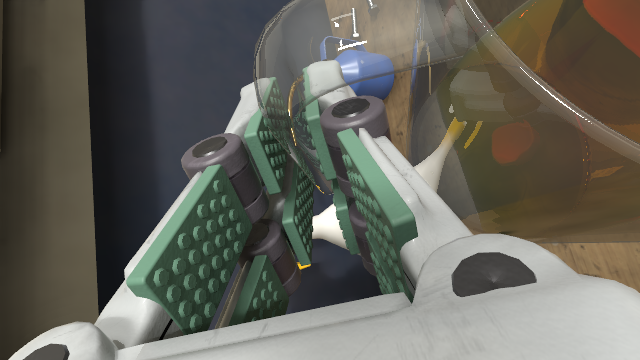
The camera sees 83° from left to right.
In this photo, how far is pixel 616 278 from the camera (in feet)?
1.10

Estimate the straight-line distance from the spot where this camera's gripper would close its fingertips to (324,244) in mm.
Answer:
470

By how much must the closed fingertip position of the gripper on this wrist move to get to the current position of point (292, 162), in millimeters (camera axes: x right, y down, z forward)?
(-7, 3, 8)

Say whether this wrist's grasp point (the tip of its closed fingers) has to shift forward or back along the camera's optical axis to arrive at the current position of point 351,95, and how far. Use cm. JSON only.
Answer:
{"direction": "back", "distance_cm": 2.4}

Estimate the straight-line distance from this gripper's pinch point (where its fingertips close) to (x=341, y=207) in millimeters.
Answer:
30

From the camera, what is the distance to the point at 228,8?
634mm

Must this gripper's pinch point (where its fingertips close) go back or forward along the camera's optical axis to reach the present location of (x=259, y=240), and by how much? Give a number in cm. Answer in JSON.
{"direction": "back", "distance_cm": 2.6}

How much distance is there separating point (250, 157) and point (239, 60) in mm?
558

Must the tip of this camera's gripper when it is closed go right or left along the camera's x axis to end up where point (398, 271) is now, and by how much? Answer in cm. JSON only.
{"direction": "right", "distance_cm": 1.7}

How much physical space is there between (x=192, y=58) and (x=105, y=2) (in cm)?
13.9

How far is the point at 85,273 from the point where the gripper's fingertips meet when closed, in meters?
0.42

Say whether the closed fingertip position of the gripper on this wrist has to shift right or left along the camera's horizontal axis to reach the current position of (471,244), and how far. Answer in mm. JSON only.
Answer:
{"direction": "right", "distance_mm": 22}

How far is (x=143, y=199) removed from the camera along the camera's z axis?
478 mm

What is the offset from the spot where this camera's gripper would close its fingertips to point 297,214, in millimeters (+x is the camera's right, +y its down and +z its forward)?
(-3, 20, -13)

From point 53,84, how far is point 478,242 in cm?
57.3

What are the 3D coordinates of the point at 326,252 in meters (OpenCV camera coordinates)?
(0.010, 0.116, 0.582)

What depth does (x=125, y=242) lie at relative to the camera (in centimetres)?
45.3

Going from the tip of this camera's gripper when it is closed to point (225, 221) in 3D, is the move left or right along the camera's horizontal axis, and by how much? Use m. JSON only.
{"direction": "left", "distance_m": 0.017}

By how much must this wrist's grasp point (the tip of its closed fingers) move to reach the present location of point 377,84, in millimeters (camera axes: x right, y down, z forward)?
(93, -139, 436)

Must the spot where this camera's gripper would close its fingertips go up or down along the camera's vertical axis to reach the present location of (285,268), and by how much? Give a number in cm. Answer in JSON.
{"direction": "down", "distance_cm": 3.5}
